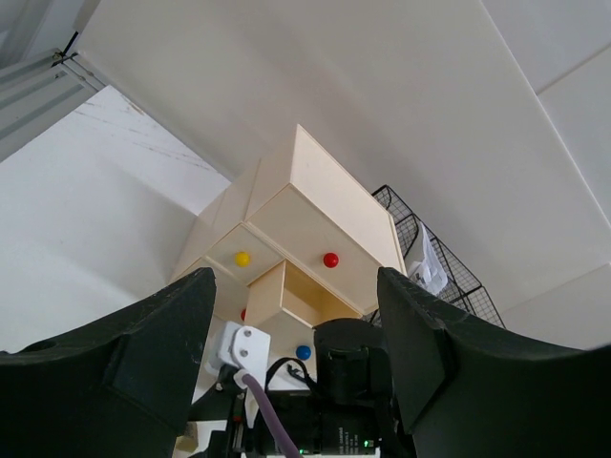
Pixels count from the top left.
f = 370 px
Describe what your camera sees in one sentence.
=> Between two black gripper fingers there is a pale wooden unit of small drawers with colored knobs, one drawer pulled open, on a white surface with a black wire basket and some robot hardware nearby.
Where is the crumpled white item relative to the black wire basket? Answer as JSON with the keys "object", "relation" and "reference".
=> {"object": "crumpled white item", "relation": "in", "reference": "black wire basket"}
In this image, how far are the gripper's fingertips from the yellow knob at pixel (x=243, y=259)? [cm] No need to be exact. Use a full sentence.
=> The yellow knob at pixel (x=243, y=259) sits 33 cm from the gripper's fingertips.
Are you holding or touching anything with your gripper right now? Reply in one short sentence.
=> No, my black gripper fingers are open and don't appear to be holding or touching anything.
